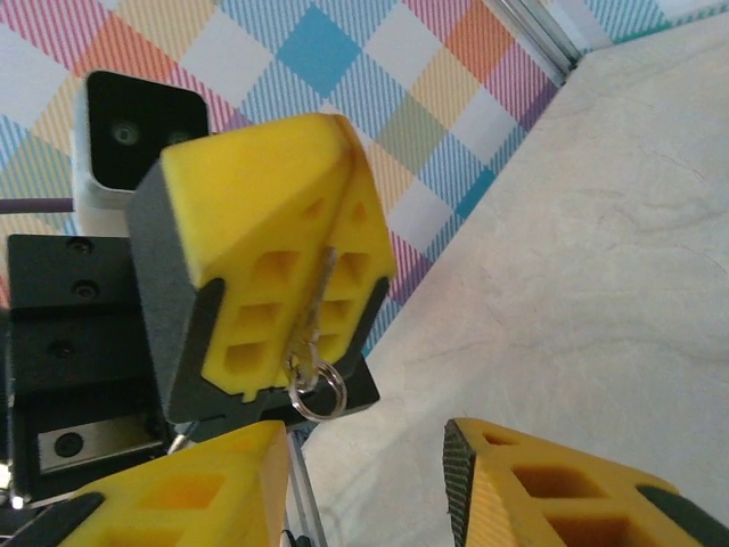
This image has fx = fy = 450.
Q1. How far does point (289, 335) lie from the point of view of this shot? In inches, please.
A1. 4.0 inches

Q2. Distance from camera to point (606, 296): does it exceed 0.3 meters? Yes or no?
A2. yes

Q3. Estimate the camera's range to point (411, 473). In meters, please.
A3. 0.444 meters

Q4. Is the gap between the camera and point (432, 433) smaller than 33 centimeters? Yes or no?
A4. no

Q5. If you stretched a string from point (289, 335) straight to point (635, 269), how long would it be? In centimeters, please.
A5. 36.6 centimeters

